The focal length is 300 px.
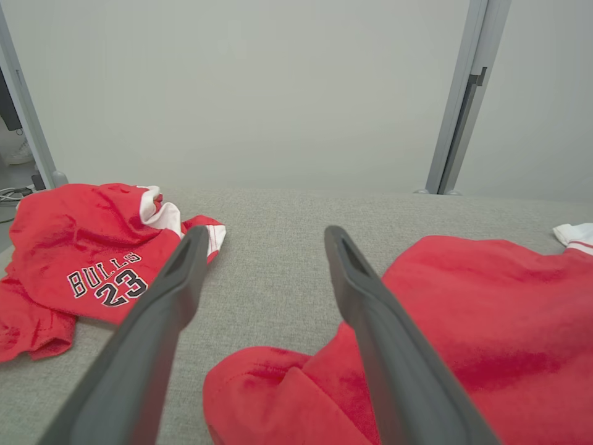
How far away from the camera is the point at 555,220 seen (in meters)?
0.361

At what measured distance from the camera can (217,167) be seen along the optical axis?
2.433ft

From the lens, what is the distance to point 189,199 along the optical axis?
0.398 metres

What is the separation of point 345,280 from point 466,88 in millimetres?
677

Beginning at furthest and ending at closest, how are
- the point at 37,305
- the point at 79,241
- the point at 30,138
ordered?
the point at 30,138, the point at 79,241, the point at 37,305

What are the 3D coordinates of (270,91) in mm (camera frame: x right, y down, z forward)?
(-55, -282, 634)

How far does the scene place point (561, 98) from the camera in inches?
23.41

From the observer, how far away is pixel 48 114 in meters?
0.707

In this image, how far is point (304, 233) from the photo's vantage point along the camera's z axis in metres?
0.324

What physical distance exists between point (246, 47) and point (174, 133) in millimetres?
264

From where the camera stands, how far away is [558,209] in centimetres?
39.1

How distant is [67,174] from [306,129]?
69.4cm

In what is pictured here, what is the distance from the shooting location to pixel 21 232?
232 mm

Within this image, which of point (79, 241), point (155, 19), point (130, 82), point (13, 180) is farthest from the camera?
point (13, 180)

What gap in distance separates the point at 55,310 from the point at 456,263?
317 millimetres

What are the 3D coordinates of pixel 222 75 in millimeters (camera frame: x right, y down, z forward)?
(-160, -317, 625)

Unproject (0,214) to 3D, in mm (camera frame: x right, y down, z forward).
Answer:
(-1201, -32, 1102)

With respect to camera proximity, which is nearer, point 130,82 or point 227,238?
point 227,238

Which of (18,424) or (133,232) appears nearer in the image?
(18,424)

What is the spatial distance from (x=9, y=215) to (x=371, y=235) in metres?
1.440

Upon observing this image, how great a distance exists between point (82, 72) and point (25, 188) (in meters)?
0.944

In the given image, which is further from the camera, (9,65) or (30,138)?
(30,138)

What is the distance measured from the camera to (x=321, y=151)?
69.4 cm
